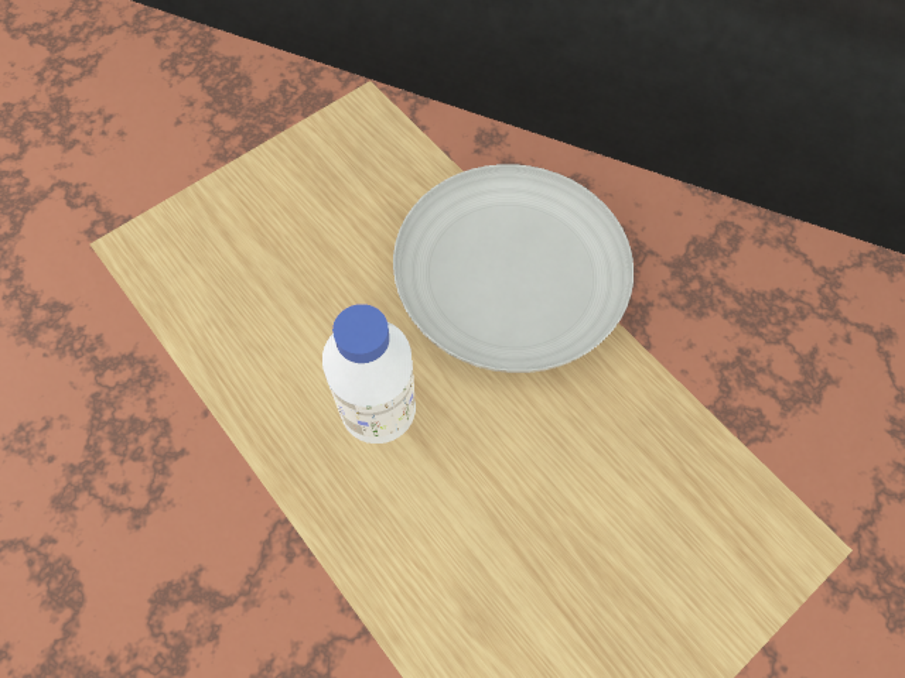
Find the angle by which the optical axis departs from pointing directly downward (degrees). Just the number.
25

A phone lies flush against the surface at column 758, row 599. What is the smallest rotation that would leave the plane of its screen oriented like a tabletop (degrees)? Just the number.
0

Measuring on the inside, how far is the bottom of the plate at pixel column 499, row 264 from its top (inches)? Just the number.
0.7

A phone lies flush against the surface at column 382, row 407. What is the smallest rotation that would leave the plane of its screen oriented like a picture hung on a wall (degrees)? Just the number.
0

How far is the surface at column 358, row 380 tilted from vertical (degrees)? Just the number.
28

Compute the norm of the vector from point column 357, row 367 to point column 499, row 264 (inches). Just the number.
7.5

